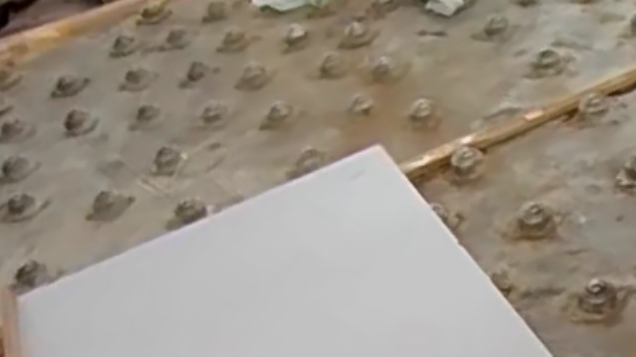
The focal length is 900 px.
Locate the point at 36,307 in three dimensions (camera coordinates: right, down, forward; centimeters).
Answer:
(-20.9, 9.8, 70.5)

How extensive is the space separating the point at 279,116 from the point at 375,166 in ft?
0.611

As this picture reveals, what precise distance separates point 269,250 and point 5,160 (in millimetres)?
402

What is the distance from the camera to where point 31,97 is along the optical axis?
1057 mm

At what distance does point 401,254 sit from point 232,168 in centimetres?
27.0

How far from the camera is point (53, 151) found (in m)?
0.963

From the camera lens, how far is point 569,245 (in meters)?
0.647

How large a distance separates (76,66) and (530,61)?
1.724 feet

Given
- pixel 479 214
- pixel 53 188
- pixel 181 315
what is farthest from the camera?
pixel 53 188

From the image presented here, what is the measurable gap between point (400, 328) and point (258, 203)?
0.203m

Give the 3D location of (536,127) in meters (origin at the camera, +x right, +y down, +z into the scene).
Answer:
(0.191, -0.045, 0.771)

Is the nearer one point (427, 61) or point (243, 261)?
point (243, 261)

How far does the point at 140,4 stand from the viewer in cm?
117.0

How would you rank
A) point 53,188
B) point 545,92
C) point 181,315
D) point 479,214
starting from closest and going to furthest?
point 181,315 → point 479,214 → point 545,92 → point 53,188

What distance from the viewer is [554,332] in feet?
1.922

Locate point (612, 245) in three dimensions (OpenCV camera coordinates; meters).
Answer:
(0.215, 0.049, 0.637)

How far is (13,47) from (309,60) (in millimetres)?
407

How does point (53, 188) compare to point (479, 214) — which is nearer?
point (479, 214)

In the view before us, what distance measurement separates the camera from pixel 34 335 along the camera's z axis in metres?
0.668

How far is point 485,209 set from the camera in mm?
710

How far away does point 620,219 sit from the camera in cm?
65.7

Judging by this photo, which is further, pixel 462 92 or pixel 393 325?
pixel 462 92

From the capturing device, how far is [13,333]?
69.8cm
